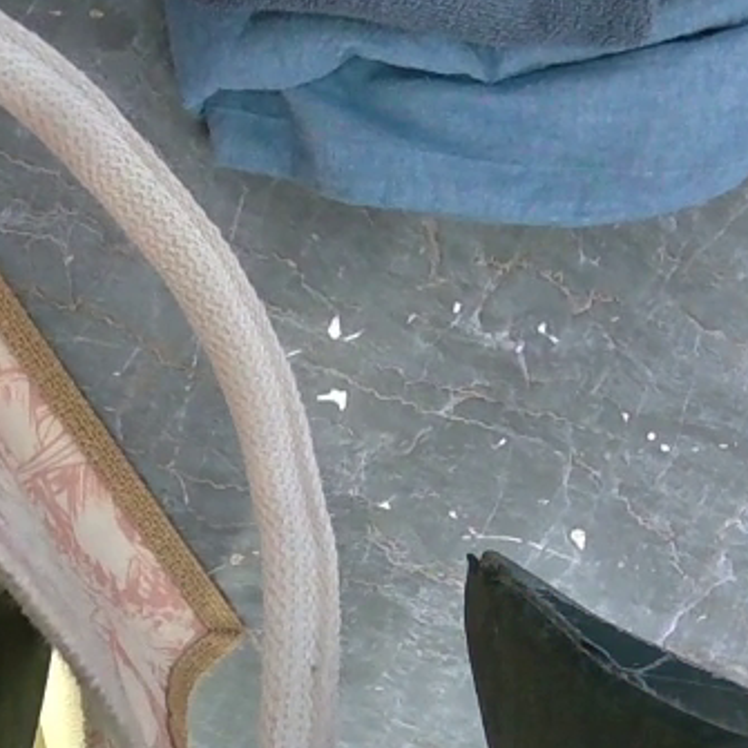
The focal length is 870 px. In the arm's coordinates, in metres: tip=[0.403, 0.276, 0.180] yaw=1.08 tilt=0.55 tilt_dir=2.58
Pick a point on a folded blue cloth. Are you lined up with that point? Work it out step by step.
Folded blue cloth: pixel (539, 103)
Going straight down, the gripper lands at: (240, 373)
Gap right in the image ~ 0.082 m
Gap up in the image ~ 0.086 m
Image right, in the arm's axes = (cos(yaw), sin(yaw)) = (cos(1.08), sin(1.08)) = (0.471, 0.882)
Image up, in the arm's axes = (-sin(yaw), cos(yaw)) = (-0.882, 0.471)
Move = gap right * image right + gap up * image up = 0.082 * (0.471, 0.882) + 0.086 * (-0.882, 0.471) = (-0.037, 0.113) m
Goal = tip + move = (0.403, 0.276) + (-0.037, 0.113) = (0.366, 0.389) m
Distance to move = sqrt((-0.037)**2 + 0.113**2) = 0.119 m
Lined up (within 0.02 m)? 0.119 >= 0.02, so no
